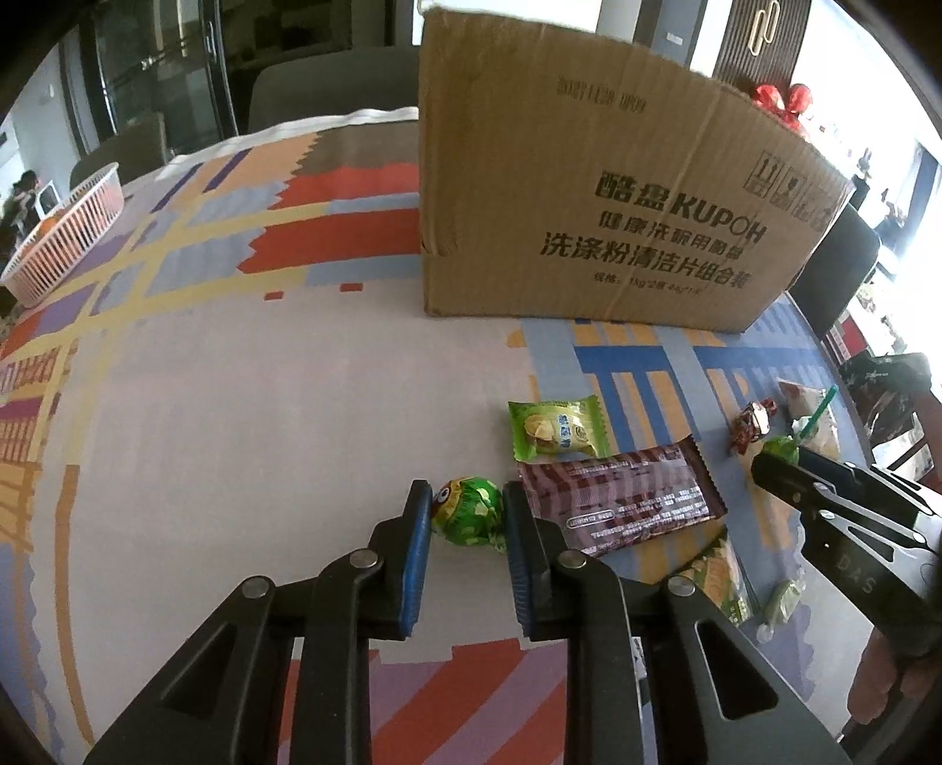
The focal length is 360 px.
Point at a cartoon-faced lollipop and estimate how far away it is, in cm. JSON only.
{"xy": [468, 511], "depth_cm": 10.5}
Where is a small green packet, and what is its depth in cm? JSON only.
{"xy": [553, 429], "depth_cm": 14.4}
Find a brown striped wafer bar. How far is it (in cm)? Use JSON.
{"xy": [618, 499], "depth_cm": 13.5}
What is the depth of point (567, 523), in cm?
12.9
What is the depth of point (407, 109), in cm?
40.6
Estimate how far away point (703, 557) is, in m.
0.123
